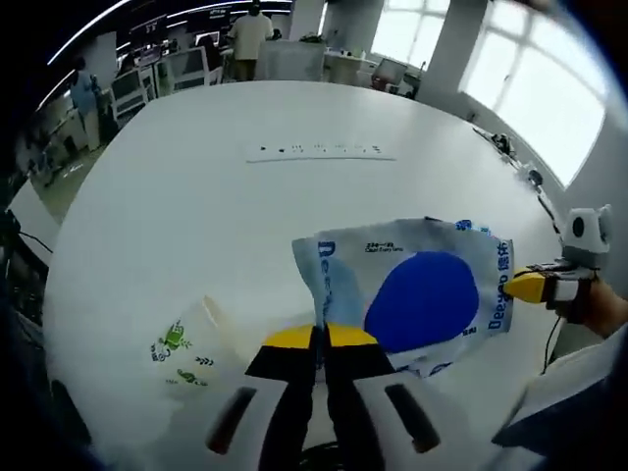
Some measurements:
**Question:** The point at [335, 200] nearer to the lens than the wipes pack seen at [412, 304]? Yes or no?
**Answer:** no

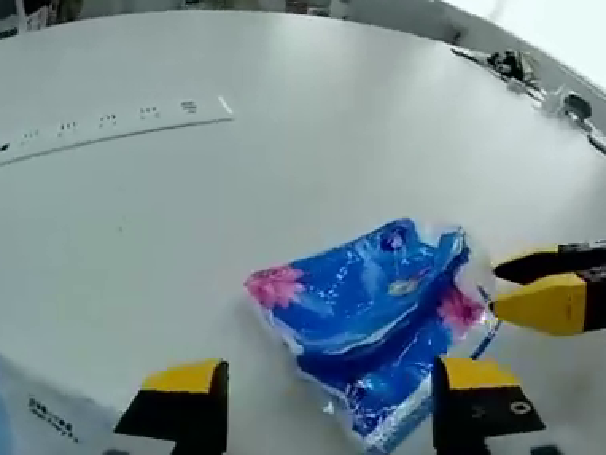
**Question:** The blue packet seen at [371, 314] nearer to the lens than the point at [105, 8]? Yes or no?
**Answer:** yes

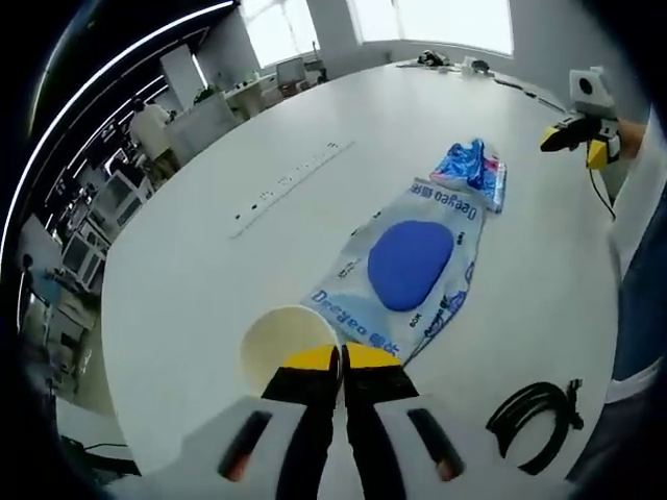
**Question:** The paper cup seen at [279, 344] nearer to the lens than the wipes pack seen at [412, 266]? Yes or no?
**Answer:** yes

